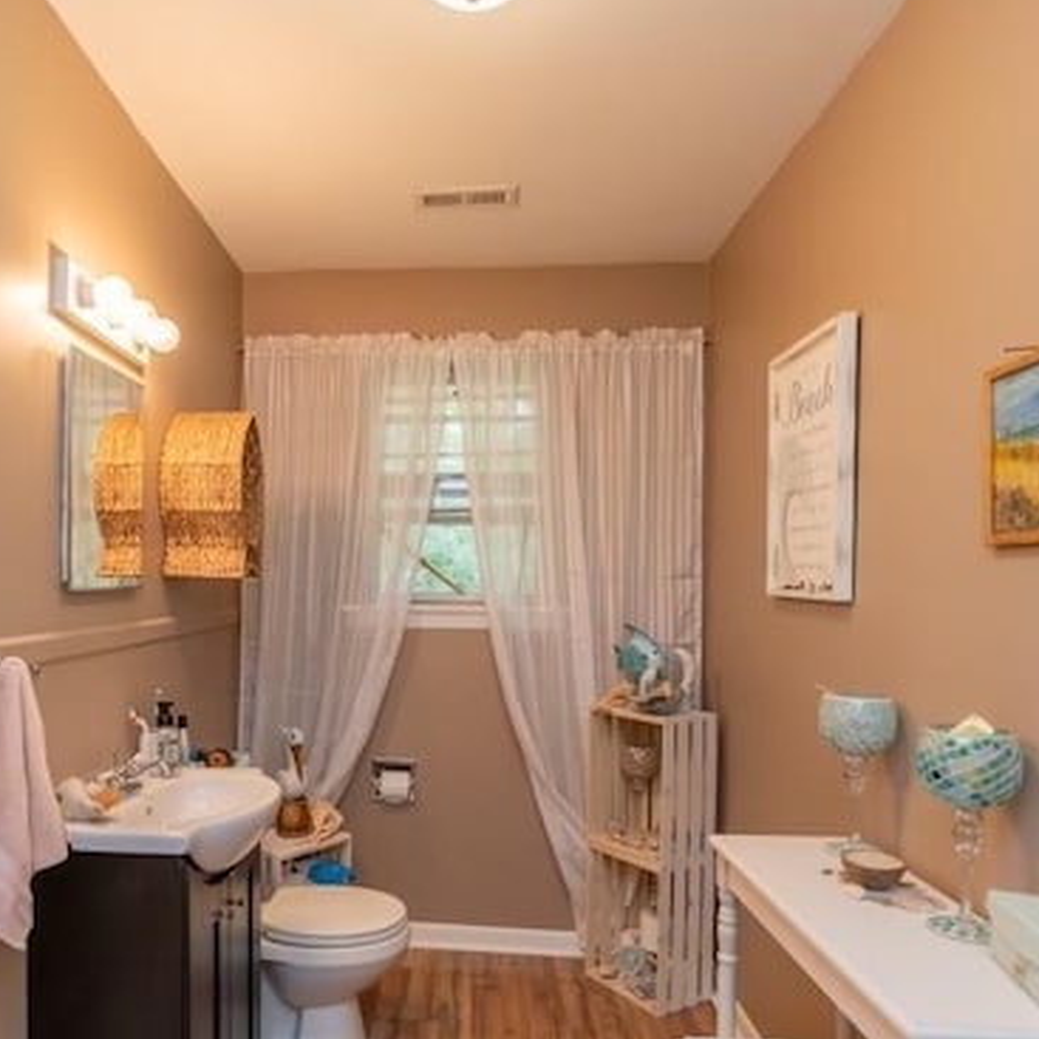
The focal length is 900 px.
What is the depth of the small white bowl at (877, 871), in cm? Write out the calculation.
Endpoints: (839, 854), (902, 879)
True size ≈ 12.5 cm
Apparent size = √((902 - 839)² + (879 - 854)²) = 68 px
Distance from the camera = focal length × true size / apparent size = 900 × 12.5 / 68 = 165.4 cm
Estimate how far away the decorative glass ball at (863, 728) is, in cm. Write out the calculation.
Endpoints: (817, 723), (900, 723)
True size ≈ 16.9 cm
Apparent size = 900 - 817 = 83 px
Distance from the camera = focal length × true size / apparent size = 900 × 16.9 / 83 = 183.3 cm
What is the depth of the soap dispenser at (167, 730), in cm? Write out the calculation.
Endpoints: (163, 689), (169, 771)
True size ≈ 22.2 cm
Apparent size = √((169 - 163)² + (771 - 689)²) = 82 px
Distance from the camera = focal length × true size / apparent size = 900 × 22.2 / 82 = 243.7 cm
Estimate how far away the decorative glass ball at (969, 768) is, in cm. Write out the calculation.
Endpoints: (913, 768), (1027, 768)
True size ≈ 18.0 cm
Apparent size = 1027 - 913 = 114 px
Distance from the camera = focal length × true size / apparent size = 900 × 18.0 / 114 = 142.1 cm
